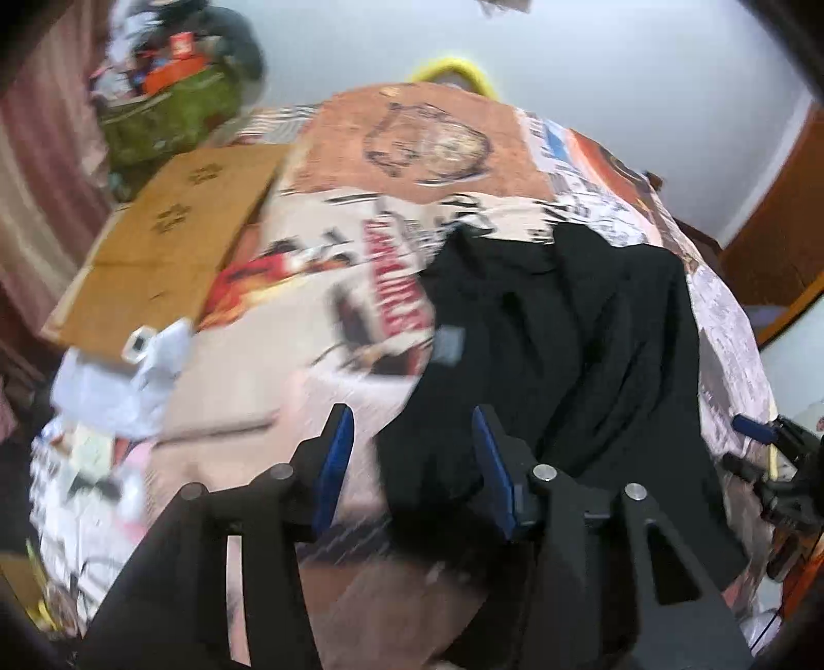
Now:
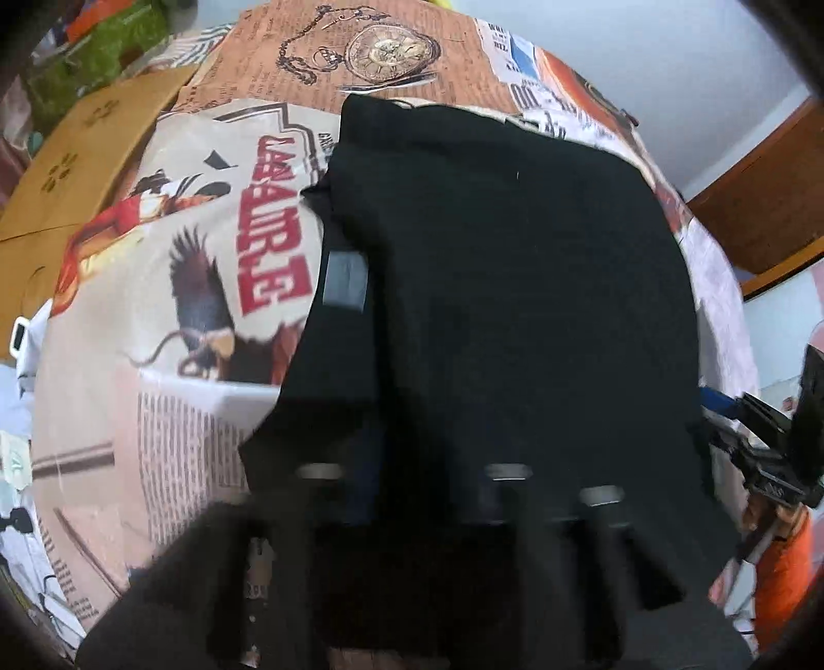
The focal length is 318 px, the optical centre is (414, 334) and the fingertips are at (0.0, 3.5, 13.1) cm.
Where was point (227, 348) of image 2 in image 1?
[374, 357]
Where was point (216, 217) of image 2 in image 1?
[352, 278]
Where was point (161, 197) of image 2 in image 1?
[306, 258]
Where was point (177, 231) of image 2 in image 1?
[329, 285]
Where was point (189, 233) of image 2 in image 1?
[338, 288]
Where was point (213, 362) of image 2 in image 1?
[364, 365]
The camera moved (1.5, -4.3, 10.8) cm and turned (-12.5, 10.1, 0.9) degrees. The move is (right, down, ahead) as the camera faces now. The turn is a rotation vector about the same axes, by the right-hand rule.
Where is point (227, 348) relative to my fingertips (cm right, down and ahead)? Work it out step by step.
In image 1: (374, 357)
Lens distortion: too large to triangulate
Depth by eye ≈ 14.0 cm
Right of the camera ≈ -9.4 cm
Down from the camera ≈ 0.7 cm
From the fingertips = (right, down, depth) − fingertips = (-9.4, 0.7, 14.0) − (0.0, 3.5, 13.1) = (-9.4, -2.8, 0.9) cm
Between the fingers? no
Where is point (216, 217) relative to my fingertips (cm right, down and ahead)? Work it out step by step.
In image 1: (352, 278)
Lens distortion: too large to triangulate
Depth by eye ≈ 15.6 cm
Right of the camera ≈ -12.1 cm
Down from the camera ≈ -7.1 cm
From the fingertips = (right, down, depth) − fingertips = (-12.1, -7.1, 15.6) − (0.0, 3.5, 13.1) = (-12.1, -10.6, 2.5) cm
Between the fingers? no
